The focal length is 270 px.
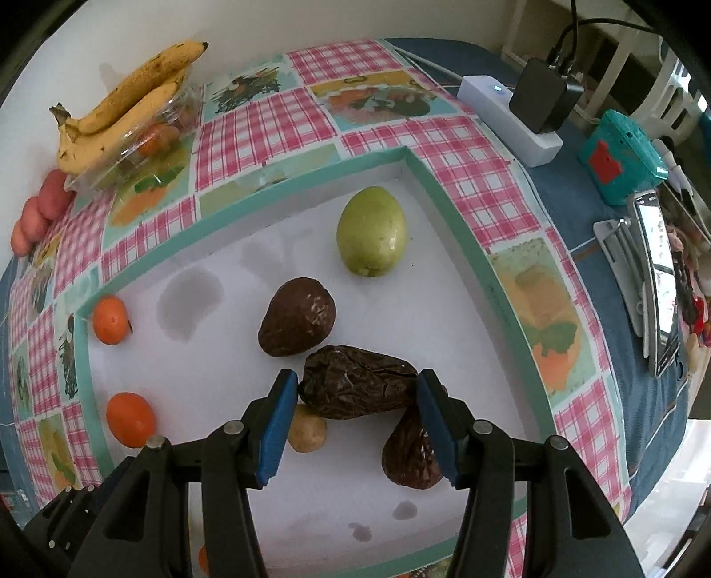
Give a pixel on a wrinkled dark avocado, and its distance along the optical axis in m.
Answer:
(357,382), 0.112 m

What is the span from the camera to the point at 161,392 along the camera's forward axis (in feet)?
0.484

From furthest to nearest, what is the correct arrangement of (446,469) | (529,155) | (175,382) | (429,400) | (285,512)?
(529,155)
(175,382)
(285,512)
(429,400)
(446,469)

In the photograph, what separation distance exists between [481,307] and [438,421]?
9.4 centimetres

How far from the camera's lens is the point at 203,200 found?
0.586 feet

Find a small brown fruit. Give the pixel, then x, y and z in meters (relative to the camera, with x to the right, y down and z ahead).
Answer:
(307, 434), at (-0.022, 0.062, 0.121)

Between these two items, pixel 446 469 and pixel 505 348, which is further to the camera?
pixel 505 348

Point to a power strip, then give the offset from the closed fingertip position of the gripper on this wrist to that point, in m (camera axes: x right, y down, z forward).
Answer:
[511,118], offset (0.140, -0.204, 0.043)

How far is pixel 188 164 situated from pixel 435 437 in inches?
10.82

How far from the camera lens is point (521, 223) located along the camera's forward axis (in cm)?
17.0

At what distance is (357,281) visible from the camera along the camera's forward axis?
16.0cm

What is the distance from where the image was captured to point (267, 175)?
18.0cm

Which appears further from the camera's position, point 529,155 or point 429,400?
point 529,155

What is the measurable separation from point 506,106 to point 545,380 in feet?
0.774

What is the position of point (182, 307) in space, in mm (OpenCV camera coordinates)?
(-117, 1, 161)

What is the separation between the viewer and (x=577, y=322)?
0.151 metres

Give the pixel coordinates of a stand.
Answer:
[658, 280]

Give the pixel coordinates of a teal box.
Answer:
[621, 155]

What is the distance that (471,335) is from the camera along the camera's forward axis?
0.490 ft

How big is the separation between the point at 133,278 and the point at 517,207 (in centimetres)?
29.4

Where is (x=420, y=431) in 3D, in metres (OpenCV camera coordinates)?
(0.030, 0.058, 0.113)

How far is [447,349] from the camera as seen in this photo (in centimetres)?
14.8
